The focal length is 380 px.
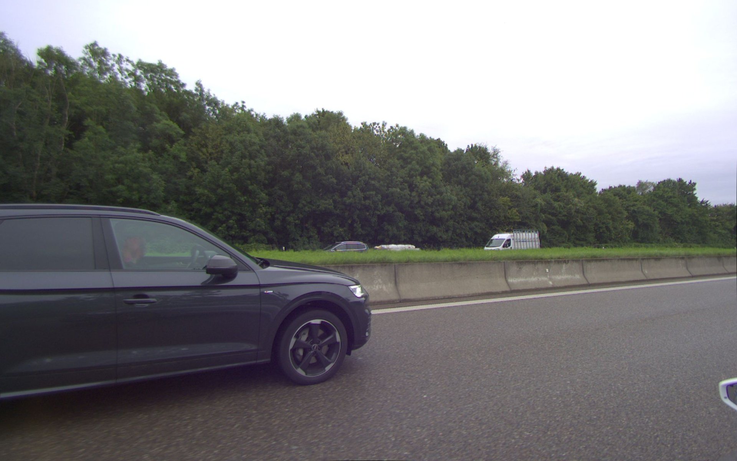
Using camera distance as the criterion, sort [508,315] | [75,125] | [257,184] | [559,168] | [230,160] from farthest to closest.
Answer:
[559,168] > [75,125] > [257,184] > [230,160] > [508,315]

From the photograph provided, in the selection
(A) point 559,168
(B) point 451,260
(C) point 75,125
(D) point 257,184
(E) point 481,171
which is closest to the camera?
(B) point 451,260

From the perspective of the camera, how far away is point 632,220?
245 feet

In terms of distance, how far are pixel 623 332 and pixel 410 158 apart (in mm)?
40231

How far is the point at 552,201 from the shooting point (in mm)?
59229

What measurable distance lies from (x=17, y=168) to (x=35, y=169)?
966mm

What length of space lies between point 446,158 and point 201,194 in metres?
32.5

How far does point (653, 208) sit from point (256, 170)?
77856mm

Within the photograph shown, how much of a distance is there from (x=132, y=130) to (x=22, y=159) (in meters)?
8.60

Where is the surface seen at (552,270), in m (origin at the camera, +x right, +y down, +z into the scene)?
(5.40, 1.07, 11.24)

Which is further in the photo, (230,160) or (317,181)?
(317,181)

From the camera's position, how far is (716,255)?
17.1m

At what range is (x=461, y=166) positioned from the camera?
51.2 metres

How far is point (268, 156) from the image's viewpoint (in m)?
37.5

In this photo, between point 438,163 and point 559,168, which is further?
point 559,168

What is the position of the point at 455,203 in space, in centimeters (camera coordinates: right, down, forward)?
(1096, -382, 4941)

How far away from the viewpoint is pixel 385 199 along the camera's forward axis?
44436mm

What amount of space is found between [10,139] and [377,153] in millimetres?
33278

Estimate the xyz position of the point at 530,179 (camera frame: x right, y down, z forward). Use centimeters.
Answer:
(2675, -875, 6356)

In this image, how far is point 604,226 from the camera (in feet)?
219

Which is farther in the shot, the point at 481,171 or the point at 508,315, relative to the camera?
the point at 481,171

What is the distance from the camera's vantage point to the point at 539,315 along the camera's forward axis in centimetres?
693

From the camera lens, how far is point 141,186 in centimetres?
3132
